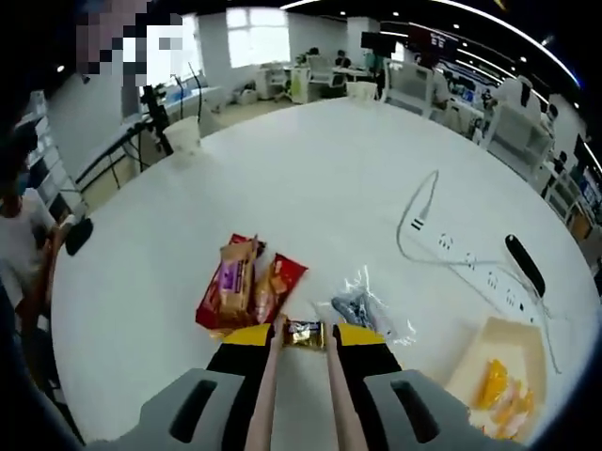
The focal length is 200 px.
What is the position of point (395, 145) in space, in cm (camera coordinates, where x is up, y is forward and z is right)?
(18.0, 34.9, 18.7)

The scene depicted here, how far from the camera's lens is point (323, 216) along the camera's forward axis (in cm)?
22.3

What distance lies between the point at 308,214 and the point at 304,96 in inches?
142.26

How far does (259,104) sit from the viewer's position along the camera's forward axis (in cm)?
335.8

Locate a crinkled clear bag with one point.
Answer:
(363, 306)

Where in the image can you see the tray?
[501, 341]

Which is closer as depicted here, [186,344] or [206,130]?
[186,344]

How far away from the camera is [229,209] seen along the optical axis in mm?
236

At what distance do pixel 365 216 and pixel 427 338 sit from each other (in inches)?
5.79

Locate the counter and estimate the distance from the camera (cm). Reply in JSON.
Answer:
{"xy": [309, 170], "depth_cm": 28.5}

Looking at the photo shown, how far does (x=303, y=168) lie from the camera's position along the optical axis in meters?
0.29

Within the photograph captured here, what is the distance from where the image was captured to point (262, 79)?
10.488ft

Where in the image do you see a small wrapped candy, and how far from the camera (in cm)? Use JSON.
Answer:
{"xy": [305, 334], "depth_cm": 13.7}

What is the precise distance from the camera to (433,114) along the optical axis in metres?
1.19

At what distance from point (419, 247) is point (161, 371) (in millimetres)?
287

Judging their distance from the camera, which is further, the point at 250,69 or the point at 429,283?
the point at 250,69

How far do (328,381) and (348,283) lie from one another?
8.7 centimetres

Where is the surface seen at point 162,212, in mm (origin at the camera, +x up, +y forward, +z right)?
(30, 242, -211)

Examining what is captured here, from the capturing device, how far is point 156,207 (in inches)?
9.92

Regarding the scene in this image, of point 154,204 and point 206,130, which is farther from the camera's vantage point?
point 206,130

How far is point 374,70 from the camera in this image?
2.45 m
